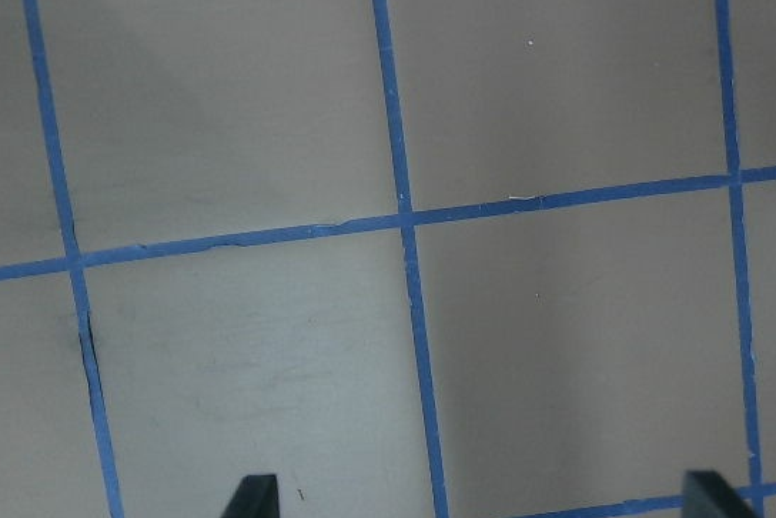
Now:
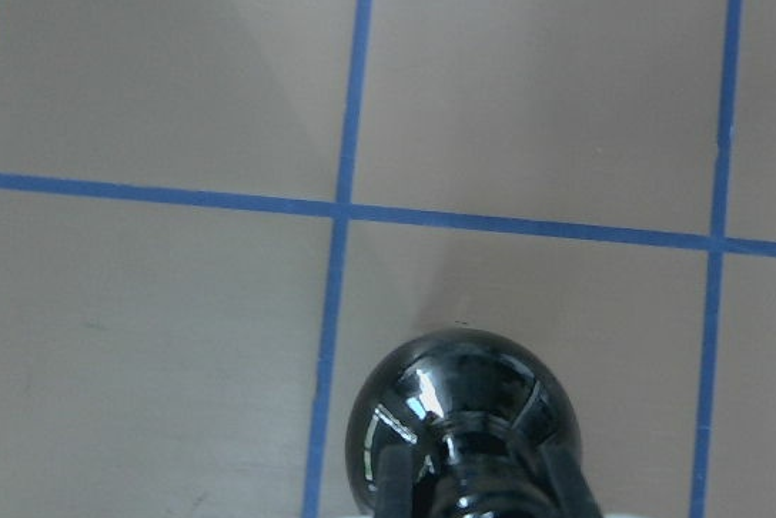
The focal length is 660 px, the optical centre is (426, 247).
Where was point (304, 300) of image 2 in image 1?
[6, 8]
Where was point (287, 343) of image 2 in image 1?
[1, 49]
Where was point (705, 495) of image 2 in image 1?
[399, 109]
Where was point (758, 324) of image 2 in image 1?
out of view
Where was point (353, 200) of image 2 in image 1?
out of view
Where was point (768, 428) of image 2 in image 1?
[444, 38]
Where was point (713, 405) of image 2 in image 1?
[391, 27]
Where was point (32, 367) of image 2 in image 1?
out of view
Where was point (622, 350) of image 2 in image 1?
out of view
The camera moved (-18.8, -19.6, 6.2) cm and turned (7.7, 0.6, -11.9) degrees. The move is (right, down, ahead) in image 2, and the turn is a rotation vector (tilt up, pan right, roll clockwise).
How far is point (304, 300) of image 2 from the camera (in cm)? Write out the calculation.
Match in image 1: (6, 8)
Lens distortion: small
With the camera's turn undone = (6, 8) rotated by (-7.7, -0.6, 11.9) degrees = (63, 25)
Parallax in y = 25 − 300 = -275 px
Pixels from centre = 25 − 247 = -222 px
Depth = (focal length × move down − pixels from centre × move ahead) / parallax = (660 × (-19.6) − (-222) × 6.2) / (-275) = (-12936 − (-1376.4)) / (-275) = -11559.6 / (-275) = 42.0 cm
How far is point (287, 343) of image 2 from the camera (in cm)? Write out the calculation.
Match in image 1: (1, 49)
Lens distortion: small
With the camera's turn undone = (1, 49) rotated by (-7.7, -0.6, 11.9) degrees = (47, 61)
Parallax in y = 61 − 343 = -282 px
Pixels from centre = 61 − 247 = -186 px
Depth = (focal length × move down − pixels from centre × move ahead) / parallax = (660 × (-19.6) − (-186) × 6.2) / (-282) = (-12936 − (-1153.2)) / (-282) = -11782.8 / (-282) = 41.8 cm
